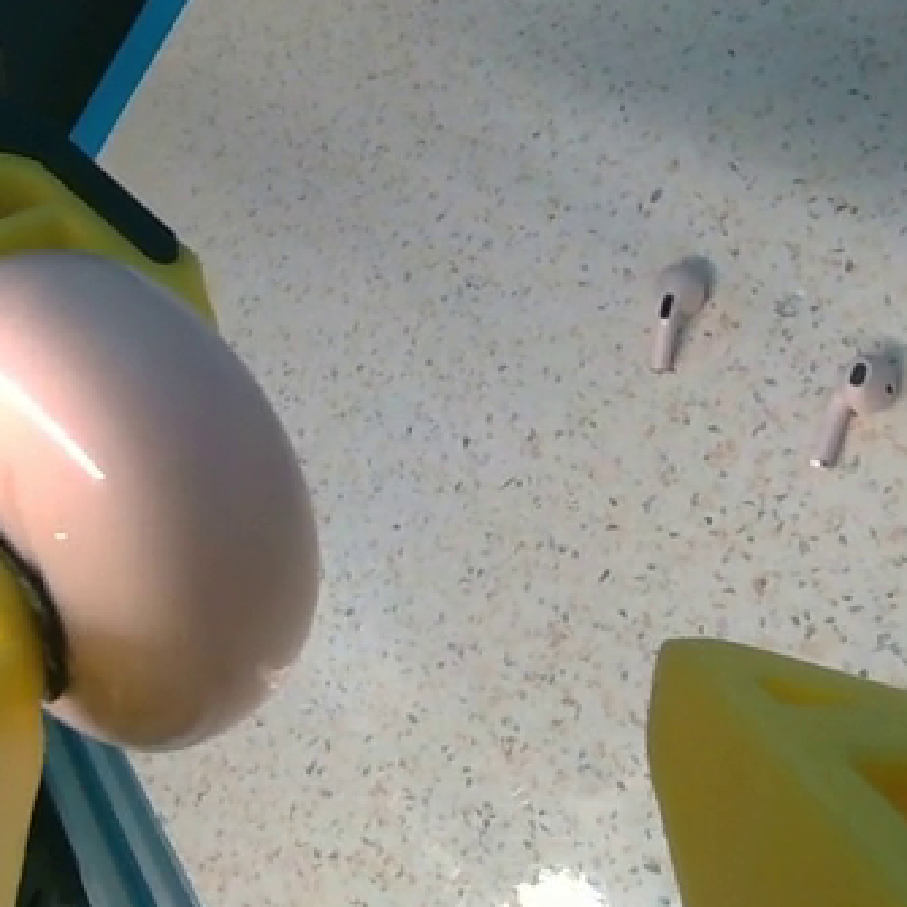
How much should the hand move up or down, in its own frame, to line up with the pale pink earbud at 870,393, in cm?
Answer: Down by 6.8 centimeters
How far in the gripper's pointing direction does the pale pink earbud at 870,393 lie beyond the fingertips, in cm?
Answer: 16.2 centimeters
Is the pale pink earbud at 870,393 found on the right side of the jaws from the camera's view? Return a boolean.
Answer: True
